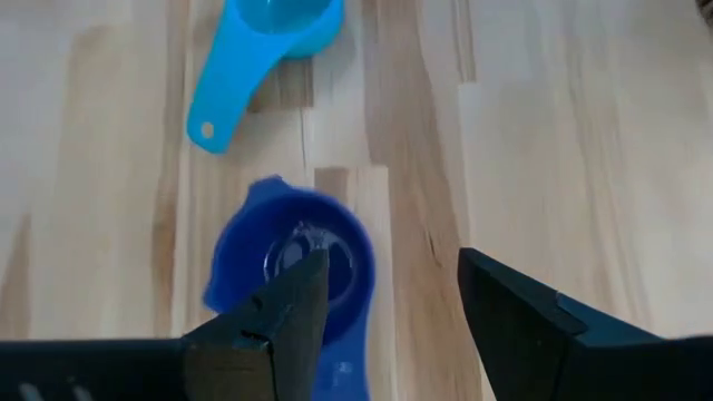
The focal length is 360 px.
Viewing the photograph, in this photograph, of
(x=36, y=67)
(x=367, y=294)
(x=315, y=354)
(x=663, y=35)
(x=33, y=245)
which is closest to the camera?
(x=315, y=354)

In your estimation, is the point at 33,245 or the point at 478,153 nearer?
the point at 478,153

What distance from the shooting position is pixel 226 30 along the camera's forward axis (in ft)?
0.667

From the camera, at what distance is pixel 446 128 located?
8.45 inches

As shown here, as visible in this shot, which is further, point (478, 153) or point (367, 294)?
point (478, 153)

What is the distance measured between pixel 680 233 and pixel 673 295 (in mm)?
33

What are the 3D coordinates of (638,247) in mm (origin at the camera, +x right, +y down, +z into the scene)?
(147, 24, 191)

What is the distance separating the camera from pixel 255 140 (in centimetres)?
22.7

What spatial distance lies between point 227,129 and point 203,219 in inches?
2.33

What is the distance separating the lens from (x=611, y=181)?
19.9cm

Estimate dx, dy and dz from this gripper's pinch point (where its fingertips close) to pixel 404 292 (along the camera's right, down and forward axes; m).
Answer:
(0.013, 0.032, 0.092)

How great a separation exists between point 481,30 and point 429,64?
0.127 feet

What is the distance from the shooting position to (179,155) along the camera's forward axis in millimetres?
232

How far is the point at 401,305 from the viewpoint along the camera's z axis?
20.0cm

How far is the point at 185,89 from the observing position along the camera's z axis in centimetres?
24.0

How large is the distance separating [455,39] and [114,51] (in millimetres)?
235

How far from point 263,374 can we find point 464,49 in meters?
0.220

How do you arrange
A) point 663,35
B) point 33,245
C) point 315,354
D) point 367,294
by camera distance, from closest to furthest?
point 315,354 → point 367,294 → point 663,35 → point 33,245

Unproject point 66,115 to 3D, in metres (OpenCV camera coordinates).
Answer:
(-0.205, -0.060, 0.247)

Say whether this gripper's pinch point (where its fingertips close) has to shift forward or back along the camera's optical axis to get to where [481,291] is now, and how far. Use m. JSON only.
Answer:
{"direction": "back", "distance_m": 0.021}

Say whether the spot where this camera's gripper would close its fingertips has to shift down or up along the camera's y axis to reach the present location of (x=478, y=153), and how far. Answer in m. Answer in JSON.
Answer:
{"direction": "up", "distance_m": 0.047}

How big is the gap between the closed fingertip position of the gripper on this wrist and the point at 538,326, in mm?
49

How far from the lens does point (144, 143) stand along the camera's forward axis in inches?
9.31

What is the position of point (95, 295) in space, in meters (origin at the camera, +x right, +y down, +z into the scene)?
(-0.166, 0.058, 0.221)

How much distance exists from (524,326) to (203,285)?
19.4 centimetres

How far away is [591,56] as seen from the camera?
212mm

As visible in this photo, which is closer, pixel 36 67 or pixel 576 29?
pixel 576 29
